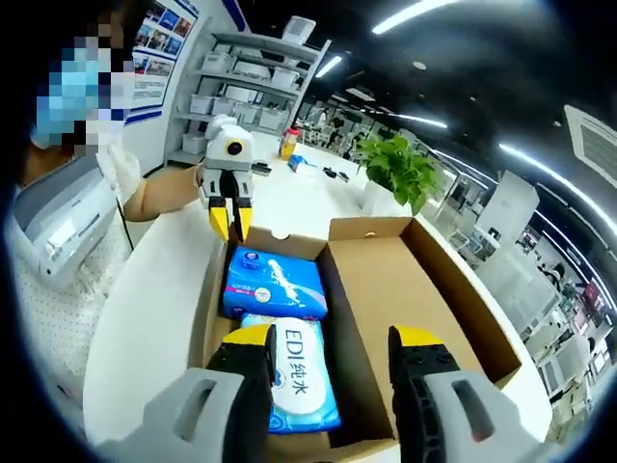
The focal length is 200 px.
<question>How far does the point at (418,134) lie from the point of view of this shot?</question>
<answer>476.4 cm</answer>
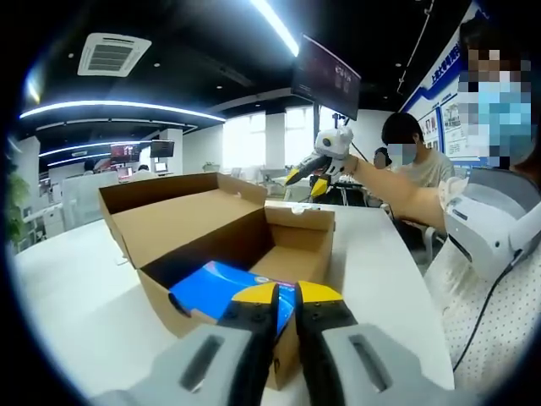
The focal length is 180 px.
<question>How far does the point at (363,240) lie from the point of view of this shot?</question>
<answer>42.3 cm</answer>
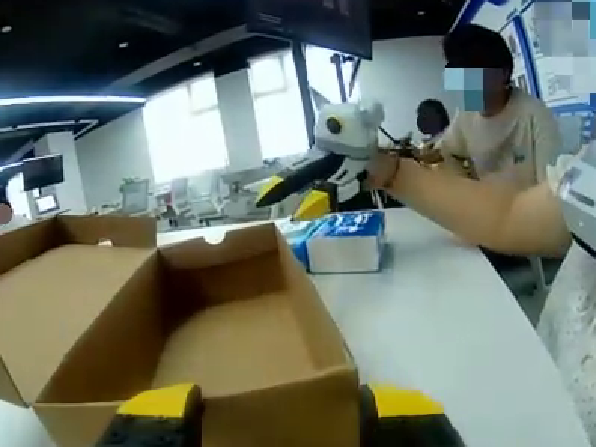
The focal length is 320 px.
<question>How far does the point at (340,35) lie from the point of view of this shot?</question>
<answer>90.6 cm</answer>
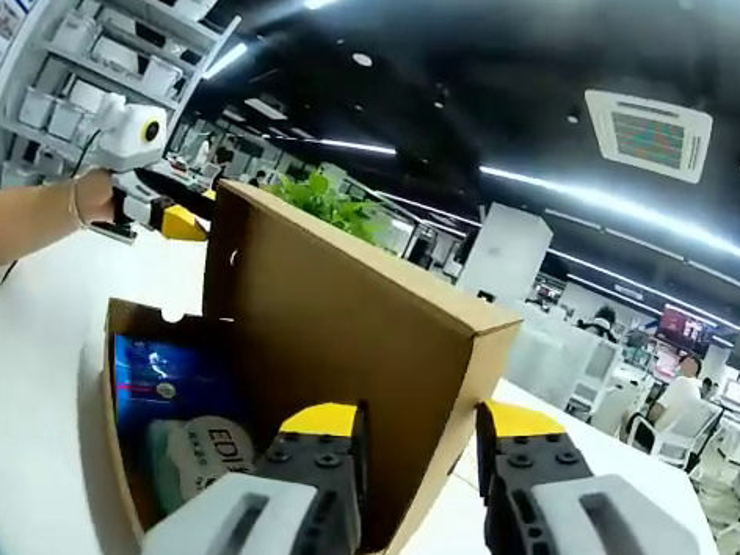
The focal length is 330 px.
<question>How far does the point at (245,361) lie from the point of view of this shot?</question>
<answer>30.6 cm</answer>
